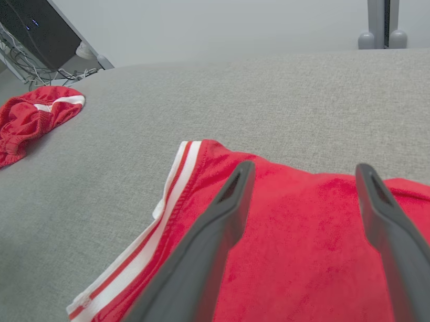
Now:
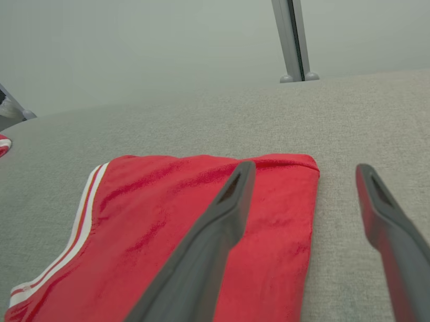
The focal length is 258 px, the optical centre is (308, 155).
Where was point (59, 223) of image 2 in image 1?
[131, 213]
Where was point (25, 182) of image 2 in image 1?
[97, 152]
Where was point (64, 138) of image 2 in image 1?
[134, 101]
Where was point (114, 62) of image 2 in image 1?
[180, 9]
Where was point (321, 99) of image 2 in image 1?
out of view
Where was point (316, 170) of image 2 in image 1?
out of view
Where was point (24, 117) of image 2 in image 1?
[99, 63]
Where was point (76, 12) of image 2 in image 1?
out of view
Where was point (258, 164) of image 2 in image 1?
hidden
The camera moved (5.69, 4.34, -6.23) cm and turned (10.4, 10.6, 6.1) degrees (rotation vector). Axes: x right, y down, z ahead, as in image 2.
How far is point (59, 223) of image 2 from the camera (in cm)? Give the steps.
Match in image 1: (131, 213)
Lens distortion: too large to triangulate
Depth by eye: about 25.4 cm
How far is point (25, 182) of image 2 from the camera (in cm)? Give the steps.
Match in image 1: (97, 152)
Lens distortion: too large to triangulate
Depth by eye: about 31.7 cm
